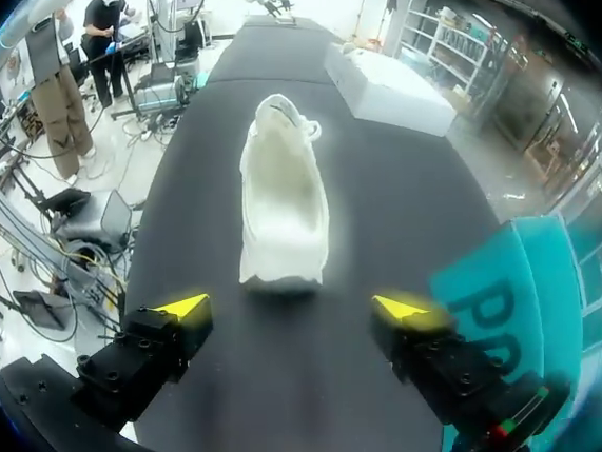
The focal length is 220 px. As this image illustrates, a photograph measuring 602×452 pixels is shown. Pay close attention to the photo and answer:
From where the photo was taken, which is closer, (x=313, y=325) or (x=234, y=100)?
(x=313, y=325)

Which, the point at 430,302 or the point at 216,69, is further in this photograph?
the point at 216,69

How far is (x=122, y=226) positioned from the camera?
826 mm

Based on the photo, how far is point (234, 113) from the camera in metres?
0.41

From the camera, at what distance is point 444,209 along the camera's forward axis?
35.5 cm

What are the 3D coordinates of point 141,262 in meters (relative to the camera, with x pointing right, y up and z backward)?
(-0.202, -0.049, -0.229)

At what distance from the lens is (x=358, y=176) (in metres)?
0.36

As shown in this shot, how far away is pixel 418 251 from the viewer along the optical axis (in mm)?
299

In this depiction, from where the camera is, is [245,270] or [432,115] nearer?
[245,270]

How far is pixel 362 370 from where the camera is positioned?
0.683 feet

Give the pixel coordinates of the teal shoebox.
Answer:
[532,299]

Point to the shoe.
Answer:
[283, 192]

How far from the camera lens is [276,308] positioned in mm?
234

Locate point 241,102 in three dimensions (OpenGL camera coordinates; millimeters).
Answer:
(-132, 278, -435)

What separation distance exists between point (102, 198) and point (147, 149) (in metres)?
0.81

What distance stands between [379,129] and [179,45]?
2388 mm

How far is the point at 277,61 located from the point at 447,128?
59.2 cm

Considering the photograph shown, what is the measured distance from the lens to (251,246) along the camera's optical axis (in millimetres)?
189

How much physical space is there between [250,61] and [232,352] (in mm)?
812
